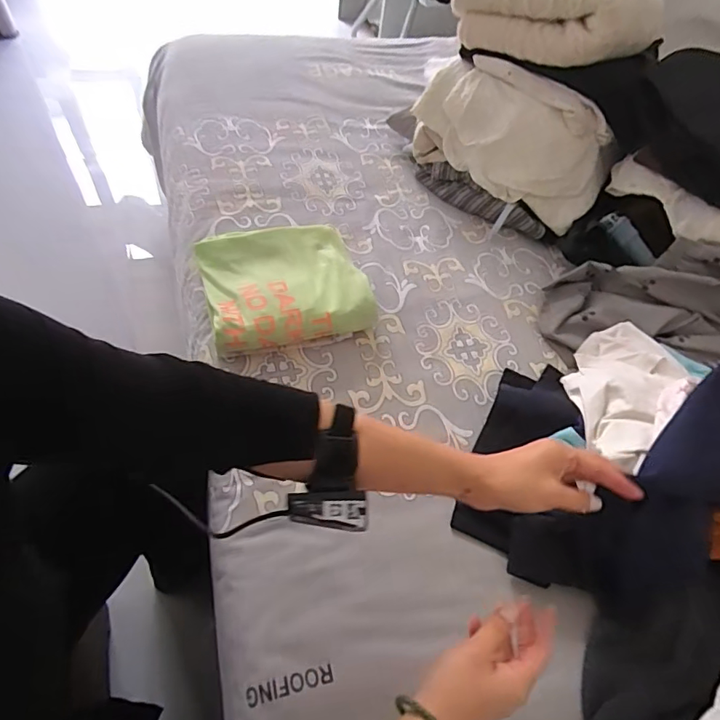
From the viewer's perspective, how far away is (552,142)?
788mm

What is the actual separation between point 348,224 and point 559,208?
356mm

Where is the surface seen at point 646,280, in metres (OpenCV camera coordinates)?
(0.419, -0.117, 0.727)

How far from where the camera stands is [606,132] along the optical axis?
31.67 inches

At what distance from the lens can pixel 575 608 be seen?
552 millimetres

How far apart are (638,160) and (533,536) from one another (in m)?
0.661

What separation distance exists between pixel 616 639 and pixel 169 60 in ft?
4.253

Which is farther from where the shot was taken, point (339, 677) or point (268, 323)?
point (268, 323)

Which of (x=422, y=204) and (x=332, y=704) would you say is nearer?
(x=332, y=704)

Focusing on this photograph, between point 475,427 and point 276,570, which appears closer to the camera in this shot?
point 276,570

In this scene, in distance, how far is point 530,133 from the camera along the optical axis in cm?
78.7

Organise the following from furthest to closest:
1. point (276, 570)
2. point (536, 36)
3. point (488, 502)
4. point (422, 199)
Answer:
1. point (422, 199)
2. point (536, 36)
3. point (276, 570)
4. point (488, 502)

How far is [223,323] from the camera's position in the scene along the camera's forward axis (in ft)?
2.041

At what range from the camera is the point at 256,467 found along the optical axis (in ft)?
1.438

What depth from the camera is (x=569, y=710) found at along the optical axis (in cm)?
50.3

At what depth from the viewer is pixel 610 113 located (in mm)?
813

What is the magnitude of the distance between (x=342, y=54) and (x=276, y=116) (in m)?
0.259

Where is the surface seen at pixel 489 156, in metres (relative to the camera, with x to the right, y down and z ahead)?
(0.217, -0.339, 0.828)

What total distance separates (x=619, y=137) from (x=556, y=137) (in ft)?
0.411

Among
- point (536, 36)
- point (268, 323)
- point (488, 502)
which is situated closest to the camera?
point (488, 502)

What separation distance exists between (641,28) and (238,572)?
3.169 ft

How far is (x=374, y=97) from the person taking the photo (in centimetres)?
107.3

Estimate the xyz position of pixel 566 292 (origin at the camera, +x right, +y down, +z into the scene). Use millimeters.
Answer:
(324, -107, 780)
